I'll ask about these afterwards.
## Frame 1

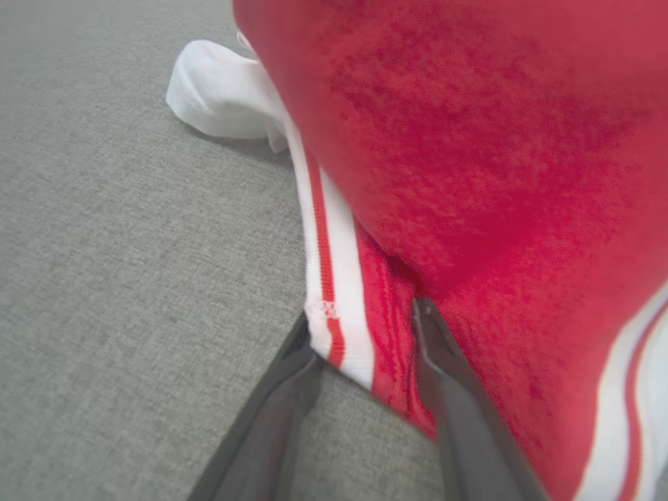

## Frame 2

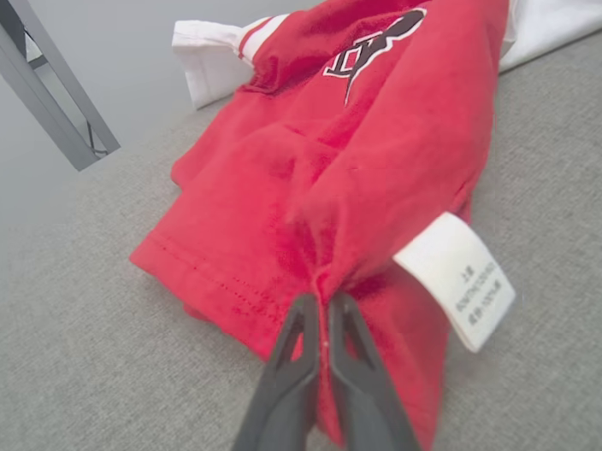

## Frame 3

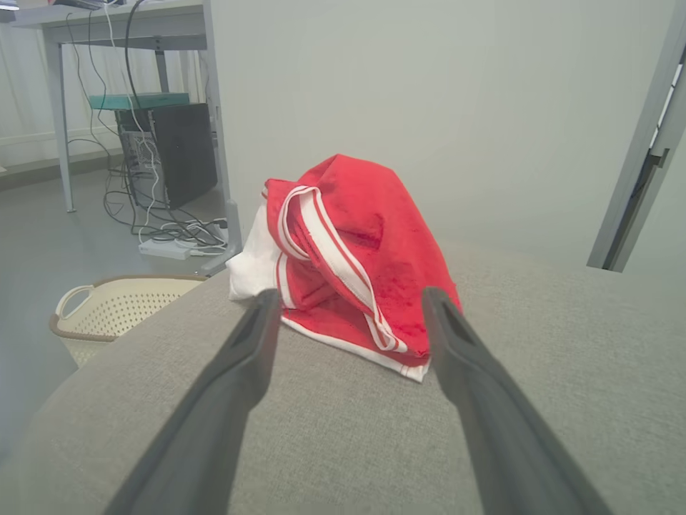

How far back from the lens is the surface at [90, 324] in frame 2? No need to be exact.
The camera sees the surface at [90, 324] in frame 2 at a depth of 19 centimeters.
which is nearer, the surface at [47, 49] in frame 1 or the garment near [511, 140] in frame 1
The surface at [47, 49] in frame 1 and the garment near [511, 140] in frame 1 differ in depth, and the closer of them is the garment near [511, 140] in frame 1.
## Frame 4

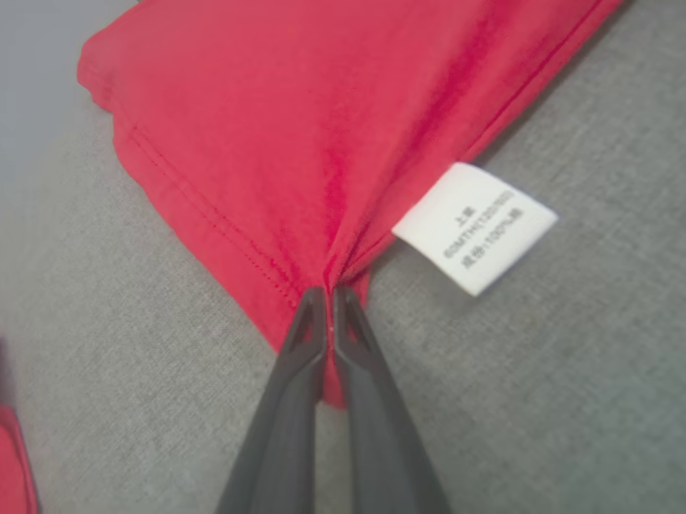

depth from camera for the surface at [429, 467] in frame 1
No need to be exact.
The surface at [429, 467] in frame 1 appears at a camera distance of 7 centimeters.
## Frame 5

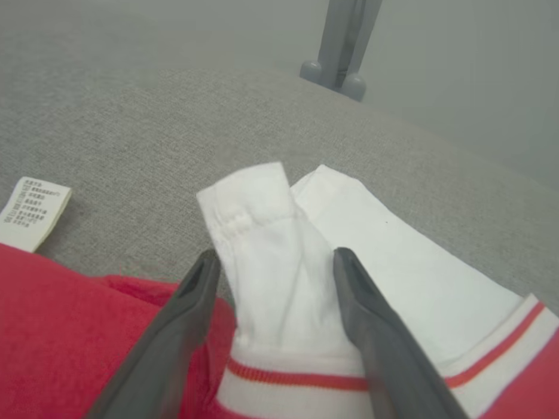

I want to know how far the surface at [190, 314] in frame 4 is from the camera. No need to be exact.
The distance from the camera to the surface at [190, 314] in frame 4 is 13 centimeters.
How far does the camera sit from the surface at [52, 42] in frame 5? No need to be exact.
The camera sees the surface at [52, 42] in frame 5 at a depth of 24 centimeters.
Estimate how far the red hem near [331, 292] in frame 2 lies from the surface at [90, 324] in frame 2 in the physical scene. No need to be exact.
From the surface at [90, 324] in frame 2 to the red hem near [331, 292] in frame 2 it is 14 centimeters.
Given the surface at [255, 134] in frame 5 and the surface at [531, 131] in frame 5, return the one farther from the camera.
Of the surface at [255, 134] in frame 5 and the surface at [531, 131] in frame 5, the one sitting further away is the surface at [531, 131] in frame 5.
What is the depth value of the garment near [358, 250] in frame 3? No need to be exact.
The camera sees the garment near [358, 250] in frame 3 at a depth of 29 centimeters.
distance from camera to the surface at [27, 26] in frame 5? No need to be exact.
The range from the camera to the surface at [27, 26] in frame 5 is 25 centimeters.
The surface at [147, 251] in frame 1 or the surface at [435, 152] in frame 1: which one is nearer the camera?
Of the surface at [147, 251] in frame 1 and the surface at [435, 152] in frame 1, nearest the camera position is the surface at [435, 152] in frame 1.
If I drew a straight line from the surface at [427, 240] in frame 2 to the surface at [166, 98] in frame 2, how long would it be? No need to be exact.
Going straight from the surface at [427, 240] in frame 2 to the surface at [166, 98] in frame 2 covers 60 centimeters.
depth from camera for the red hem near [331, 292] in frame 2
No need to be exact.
Along the camera's viewing axis, the red hem near [331, 292] in frame 2 is 10 centimeters out.
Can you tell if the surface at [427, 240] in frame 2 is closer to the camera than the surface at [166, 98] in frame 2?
yes
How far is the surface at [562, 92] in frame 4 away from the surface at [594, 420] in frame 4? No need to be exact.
A string stretched from the surface at [562, 92] in frame 4 to the surface at [594, 420] in frame 4 would measure 9 centimeters.
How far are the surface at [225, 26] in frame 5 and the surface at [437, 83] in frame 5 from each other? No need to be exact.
The 3D distance between the surface at [225, 26] in frame 5 and the surface at [437, 83] in frame 5 comes to 36 centimeters.
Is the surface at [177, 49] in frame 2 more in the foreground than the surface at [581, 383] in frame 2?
no
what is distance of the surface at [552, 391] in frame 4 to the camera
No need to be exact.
In camera coordinates, the surface at [552, 391] in frame 4 has a depth of 9 centimeters.
